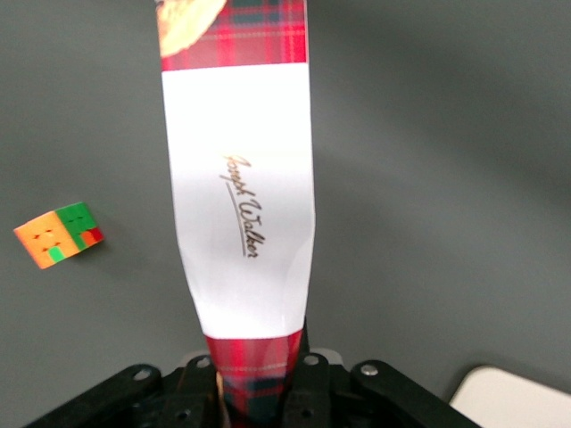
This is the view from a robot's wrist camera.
Prompt: Give the depth of the spot at pixel (357, 176) relative to the camera.
Response: 42.8 cm

Prompt: I'd like the distance from the camera to the spot at pixel (111, 341).
Response: 50.5 cm

Prompt: So how far away from us is the spot at pixel (434, 18) in this picture?
Response: 38.0 cm

Prompt: Tell which is farther away: the spot at pixel (172, 360) or the spot at pixel (251, 162).
Response: the spot at pixel (172, 360)

Prompt: Check whether the spot at pixel (484, 76) lies at a greater depth than the spot at pixel (346, 325).
Response: no

Prompt: Estimate the distance that separates the spot at pixel (172, 360) and the spot at pixel (251, 162).
Response: 49.8 cm

